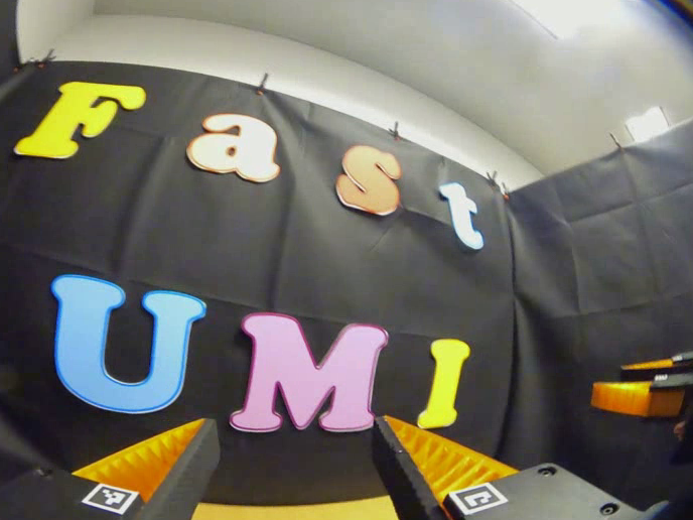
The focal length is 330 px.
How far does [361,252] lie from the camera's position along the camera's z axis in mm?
831

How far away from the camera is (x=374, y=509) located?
639 mm

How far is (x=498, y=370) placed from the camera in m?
0.955

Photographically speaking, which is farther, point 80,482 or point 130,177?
point 130,177

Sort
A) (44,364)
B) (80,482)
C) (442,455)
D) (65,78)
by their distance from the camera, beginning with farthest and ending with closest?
(65,78) → (44,364) → (442,455) → (80,482)

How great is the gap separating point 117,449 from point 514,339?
4.083 ft

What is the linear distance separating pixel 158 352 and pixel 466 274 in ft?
2.954

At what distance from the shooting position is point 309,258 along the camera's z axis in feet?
2.496

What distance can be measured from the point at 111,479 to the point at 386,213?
0.905 m

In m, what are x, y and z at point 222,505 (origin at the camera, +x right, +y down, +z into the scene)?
(-0.267, 0.668, 0.513)

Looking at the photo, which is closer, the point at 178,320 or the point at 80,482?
the point at 80,482

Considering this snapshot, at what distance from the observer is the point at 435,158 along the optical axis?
1115 mm

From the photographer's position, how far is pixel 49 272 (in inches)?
18.49

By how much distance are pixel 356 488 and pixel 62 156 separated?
1255 millimetres

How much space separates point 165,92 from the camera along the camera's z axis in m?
0.717

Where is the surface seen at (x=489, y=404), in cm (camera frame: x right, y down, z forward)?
(49.6, 53.0, 90.3)

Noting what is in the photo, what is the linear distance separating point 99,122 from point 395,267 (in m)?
0.942

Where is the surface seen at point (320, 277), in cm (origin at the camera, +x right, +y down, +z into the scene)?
(-6.0, 4.7, 75.9)

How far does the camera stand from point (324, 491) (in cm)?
61.7

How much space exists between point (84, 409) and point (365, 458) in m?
0.683

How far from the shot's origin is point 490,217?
3.777 feet

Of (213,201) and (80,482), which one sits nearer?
(80,482)

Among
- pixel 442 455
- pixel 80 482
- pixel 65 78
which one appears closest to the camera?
pixel 80 482
